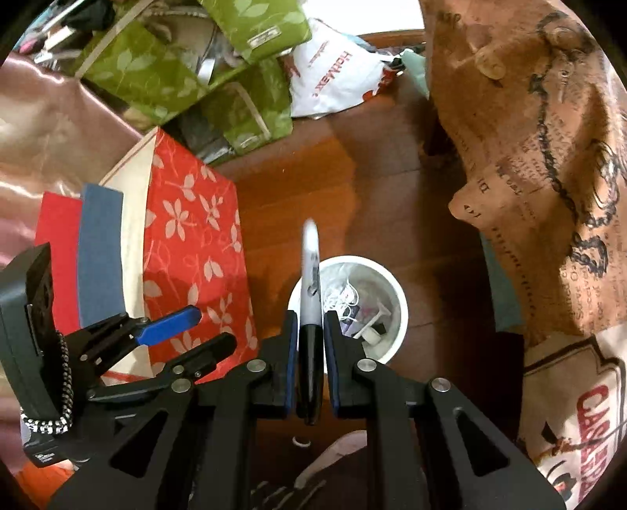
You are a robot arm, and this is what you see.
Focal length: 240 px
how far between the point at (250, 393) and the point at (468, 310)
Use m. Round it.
0.54 metres.

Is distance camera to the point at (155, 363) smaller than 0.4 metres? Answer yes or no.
Yes.

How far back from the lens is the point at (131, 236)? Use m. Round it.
0.34 metres.

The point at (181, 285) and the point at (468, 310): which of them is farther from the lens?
The point at (468, 310).

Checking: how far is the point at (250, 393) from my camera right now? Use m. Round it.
0.06 metres.

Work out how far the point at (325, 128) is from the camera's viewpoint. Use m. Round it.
0.64 metres.

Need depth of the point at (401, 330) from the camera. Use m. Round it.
0.32 metres.

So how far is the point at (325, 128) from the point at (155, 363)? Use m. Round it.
0.70 metres.

